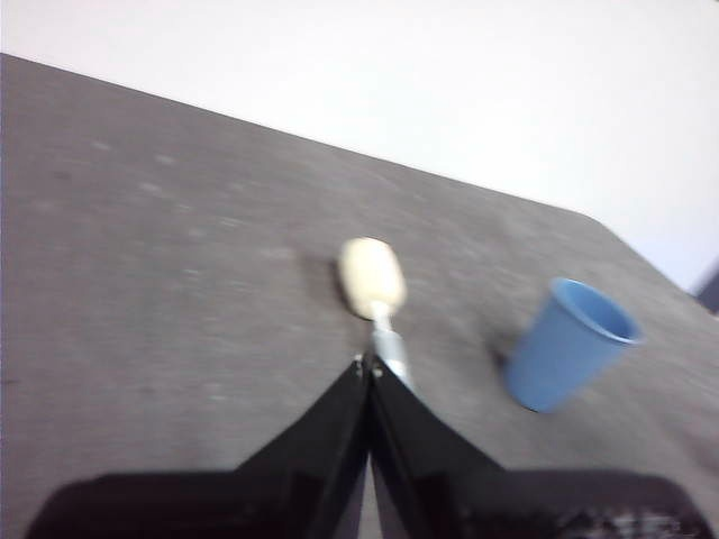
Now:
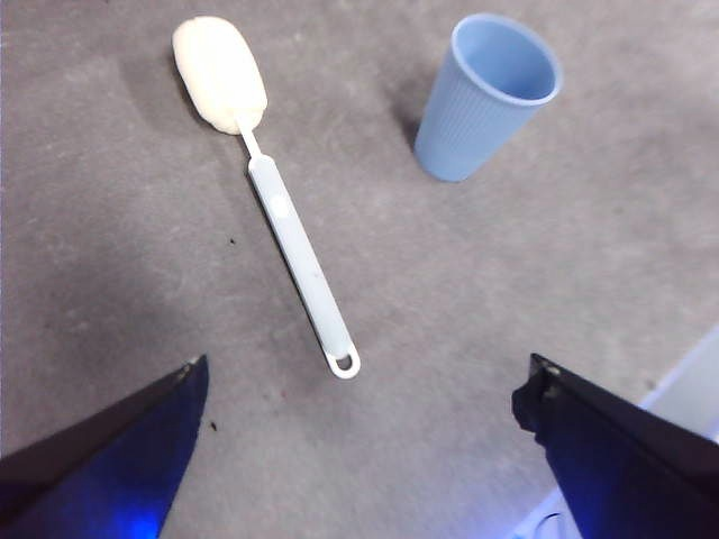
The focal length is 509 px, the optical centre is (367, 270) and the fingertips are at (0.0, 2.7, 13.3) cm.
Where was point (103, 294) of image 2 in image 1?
[242, 382]
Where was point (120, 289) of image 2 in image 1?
[256, 383]
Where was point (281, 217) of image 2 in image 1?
[397, 374]
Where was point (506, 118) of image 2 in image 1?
[595, 350]
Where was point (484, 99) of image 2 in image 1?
[579, 329]
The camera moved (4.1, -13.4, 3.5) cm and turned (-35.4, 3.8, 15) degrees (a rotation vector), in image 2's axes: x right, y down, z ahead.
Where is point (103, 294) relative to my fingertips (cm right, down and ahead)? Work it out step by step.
Same point in image 1: (242, 382)
Lens distortion: small
Corrected for the turn = (242, 382) rotated by (35.4, -3.8, -15) degrees = (191, 94)
Disparity in y = 94 - 294 = -200 px
Pixels from centre = 94 - 270 = -176 px
Depth = (focal length · move down - pixels from centre · move ahead) / disparity = (509 · (-13.4) - (-176) · 3.5) / (-200) = (-6820.6 - (-616)) / (-200) = -6204.6 / (-200) = 31.0 cm
Right of the camera = (x - centre x) · depth / focal length = (103 - 367) · 31.0 / 509 = -16.1 cm
Down from the camera = (y - centre y) · depth / focal length = (294 - 270) · 31.0 / 509 = 1.5 cm
Offset = (right, down, depth) - fingertips = (-16.1, 1.5, 31.0) - (0.0, 2.7, 13.3) = (-16.1, -1.2, 17.7) cm
Would closing now pinch that exact spot? no
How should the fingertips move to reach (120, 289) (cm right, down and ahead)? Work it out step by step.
Same point in image 1: (256, 383)
Lens distortion: small
Corrected for the turn = (256, 383) rotated by (35.4, -3.8, -15) degrees = (206, 91)
Disparity in y = 91 - 289 = -198 px
Pixels from centre = 91 - 270 = -179 px
Depth = (focal length · move down - pixels from centre · move ahead) / disparity = (509 · (-13.4) - (-179) · 3.5) / (-198) = (-6820.6 - (-626.5)) / (-198) = -6194.1 / (-198) = 31.3 cm
Right of the camera = (x - centre x) · depth / focal length = (120 - 367) · 31.3 / 509 = -15.2 cm
Down from the camera = (y - centre y) · depth / focal length = (289 - 270) · 31.3 / 509 = 1.2 cm
Offset = (right, down, depth) - fingertips = (-15.2, 1.2, 31.3) - (0.0, 2.7, 13.3) = (-15.2, -1.5, 18.0) cm
Would closing now pinch that exact spot? no
